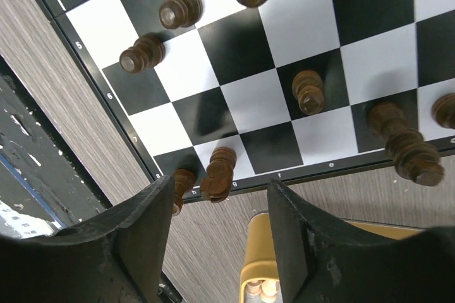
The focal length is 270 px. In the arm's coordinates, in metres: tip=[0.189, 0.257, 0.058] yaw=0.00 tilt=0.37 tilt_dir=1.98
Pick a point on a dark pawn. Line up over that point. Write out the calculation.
Dark pawn: at (143, 55)
Going straight down, the gripper lands at: (218, 183)
Gap right in the picture ≈ -0.038 m
Gap up in the picture ≈ 0.064 m
Picture right, in the arm's axes = (cos(yaw), sin(yaw)) = (cos(0.00), sin(0.00)) = (1.000, 0.000)
Picture up, in the arm's axes = (-sin(yaw), cos(yaw)) = (0.000, 1.000)
Move = gap right * picture right + gap up * picture up = -0.038 * (1.000, 0.000) + 0.064 * (0.000, 1.000) = (-0.038, 0.064) m
New position = tip + move = (0.189, 0.257) + (-0.038, 0.064) = (0.151, 0.321) m
Length of the move = sqrt((-0.038)^2 + 0.064^2) = 0.074 m
Lined up already (within 0.02 m)? 0.074 >= 0.02, so no
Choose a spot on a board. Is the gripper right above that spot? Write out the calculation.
Board: at (399, 52)
Going straight down, the gripper lands at: (218, 183)
Gap right in the picture ≈ 0.081 m
Gap up in the picture ≈ 0.067 m
Picture right, in the arm's axes = (cos(yaw), sin(yaw)) = (cos(0.00), sin(0.00)) = (1.000, 0.000)
Picture up, in the arm's axes = (-sin(yaw), cos(yaw)) = (0.000, 1.000)
Move = gap right * picture right + gap up * picture up = 0.081 * (1.000, 0.000) + 0.067 * (0.000, 1.000) = (0.081, 0.067) m
New position = tip + move = (0.189, 0.257) + (0.081, 0.067) = (0.270, 0.324) m
Length of the move = sqrt(0.081^2 + 0.067^2) = 0.105 m
Lined up (within 0.02 m)? 0.105 >= 0.02, so no
